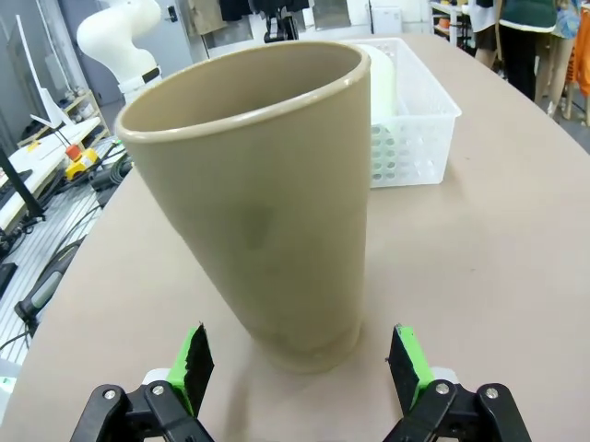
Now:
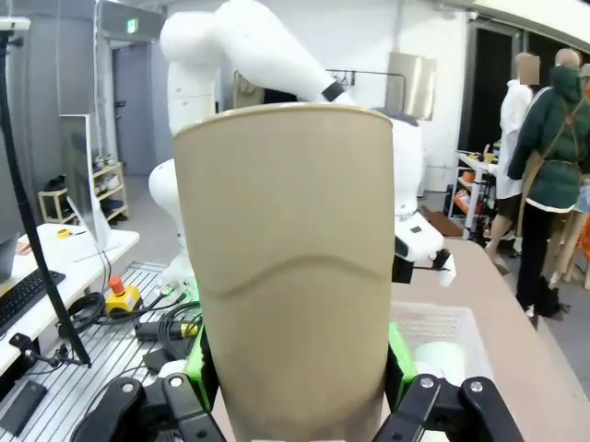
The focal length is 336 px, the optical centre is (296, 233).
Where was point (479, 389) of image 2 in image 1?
on the gripper
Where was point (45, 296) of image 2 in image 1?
[14, 191]
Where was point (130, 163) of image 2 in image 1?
[103, 94]
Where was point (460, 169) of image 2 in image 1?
[435, 18]
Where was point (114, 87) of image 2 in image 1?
[68, 29]
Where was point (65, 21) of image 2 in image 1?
out of view
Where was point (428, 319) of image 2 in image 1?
hidden
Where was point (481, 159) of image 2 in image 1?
[454, 3]
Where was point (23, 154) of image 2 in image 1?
out of view
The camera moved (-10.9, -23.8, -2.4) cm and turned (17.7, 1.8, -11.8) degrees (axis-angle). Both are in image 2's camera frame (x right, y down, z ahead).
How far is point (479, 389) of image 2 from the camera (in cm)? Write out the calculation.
In image 1: it moves with the camera, so can't triangulate
Depth: about 8.6 cm
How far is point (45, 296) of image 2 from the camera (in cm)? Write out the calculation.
In image 1: (14, 191)
Lens distortion: too large to triangulate
Depth: about 74.1 cm
